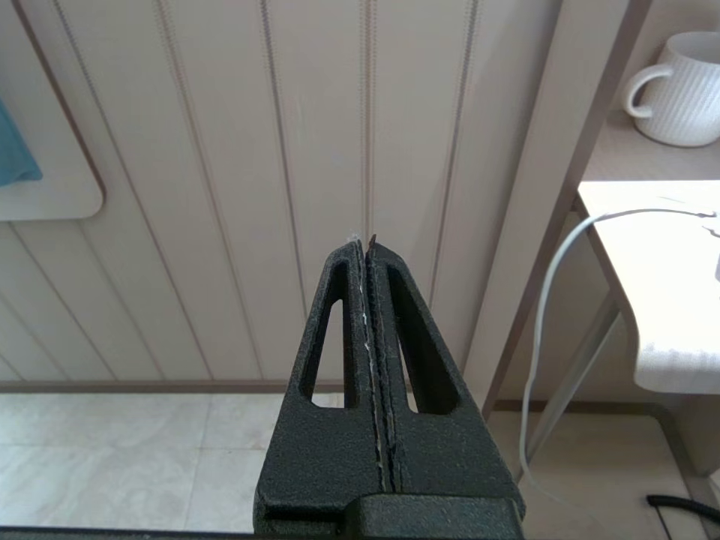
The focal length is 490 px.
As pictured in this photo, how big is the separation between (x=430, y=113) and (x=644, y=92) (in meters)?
0.237

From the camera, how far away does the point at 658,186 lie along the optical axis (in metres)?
0.519

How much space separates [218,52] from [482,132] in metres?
0.355

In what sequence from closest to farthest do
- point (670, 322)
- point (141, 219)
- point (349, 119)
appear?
point (670, 322), point (349, 119), point (141, 219)

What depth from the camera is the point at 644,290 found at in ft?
1.405

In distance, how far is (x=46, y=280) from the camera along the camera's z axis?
84.3 centimetres

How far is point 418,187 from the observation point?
28.83 inches

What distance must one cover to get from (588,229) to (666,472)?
78.1 cm

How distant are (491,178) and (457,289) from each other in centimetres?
23.7

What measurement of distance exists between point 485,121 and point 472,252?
0.779 feet

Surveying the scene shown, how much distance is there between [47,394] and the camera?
1.090 metres

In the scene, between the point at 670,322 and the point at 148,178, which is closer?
the point at 670,322

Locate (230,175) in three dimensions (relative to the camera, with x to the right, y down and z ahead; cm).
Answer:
(-19.0, -13.8, 70.7)

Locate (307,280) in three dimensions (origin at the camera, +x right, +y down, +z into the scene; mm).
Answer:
(-95, 18, 870)

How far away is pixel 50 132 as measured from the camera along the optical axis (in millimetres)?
625

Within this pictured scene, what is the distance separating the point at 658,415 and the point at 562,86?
85.3cm

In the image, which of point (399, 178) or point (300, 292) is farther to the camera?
point (300, 292)

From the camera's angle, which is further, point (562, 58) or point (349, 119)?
point (349, 119)

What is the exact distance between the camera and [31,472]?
0.978 metres

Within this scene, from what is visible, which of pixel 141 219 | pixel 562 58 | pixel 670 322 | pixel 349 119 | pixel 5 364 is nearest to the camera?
pixel 670 322

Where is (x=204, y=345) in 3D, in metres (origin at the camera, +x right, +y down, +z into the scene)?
(-0.324, 0.157, 0.995)

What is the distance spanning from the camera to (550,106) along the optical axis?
562 mm

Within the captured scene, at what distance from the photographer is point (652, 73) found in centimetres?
53.3
